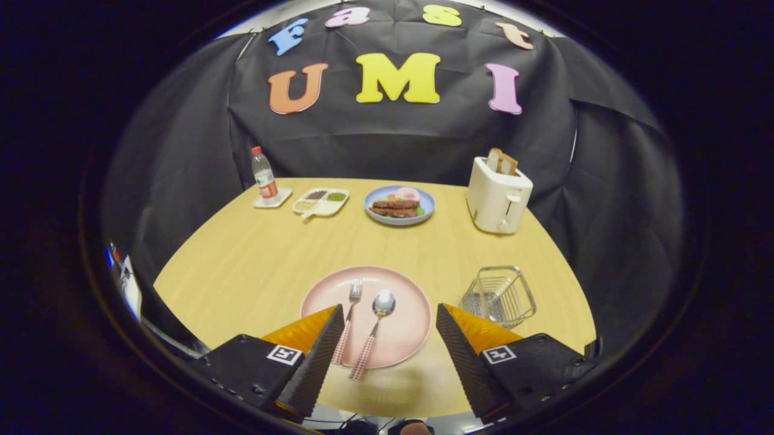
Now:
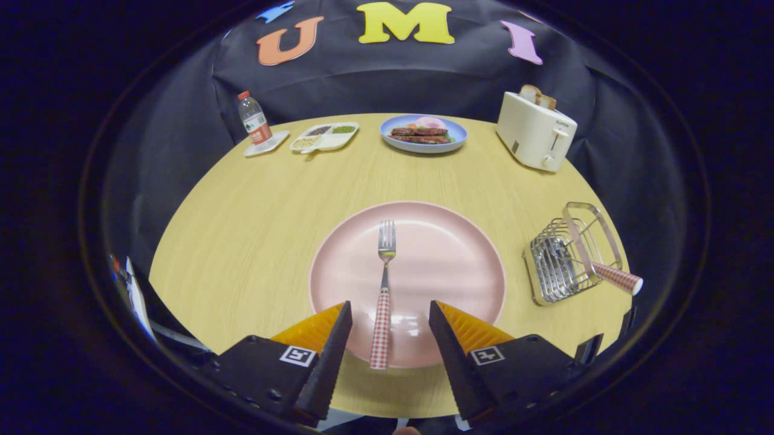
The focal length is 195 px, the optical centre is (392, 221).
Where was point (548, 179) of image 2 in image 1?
[504, 240]
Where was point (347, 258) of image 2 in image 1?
[327, 301]
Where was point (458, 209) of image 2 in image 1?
[412, 272]
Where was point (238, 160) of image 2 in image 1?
[247, 208]
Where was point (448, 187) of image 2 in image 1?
[409, 254]
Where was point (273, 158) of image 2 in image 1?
[277, 214]
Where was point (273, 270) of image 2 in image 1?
[275, 304]
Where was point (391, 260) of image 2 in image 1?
[357, 303]
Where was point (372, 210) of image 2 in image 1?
[347, 271]
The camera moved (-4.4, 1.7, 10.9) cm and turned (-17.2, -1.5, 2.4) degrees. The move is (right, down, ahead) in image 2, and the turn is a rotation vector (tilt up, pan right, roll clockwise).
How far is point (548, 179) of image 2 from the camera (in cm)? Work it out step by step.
Same point in image 1: (504, 240)
Lens distortion: too large to triangulate
Depth by eye: about 32.3 cm
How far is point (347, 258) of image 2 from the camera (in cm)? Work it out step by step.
Same point in image 1: (327, 301)
Lens distortion: too large to triangulate
Depth by eye: about 20.7 cm
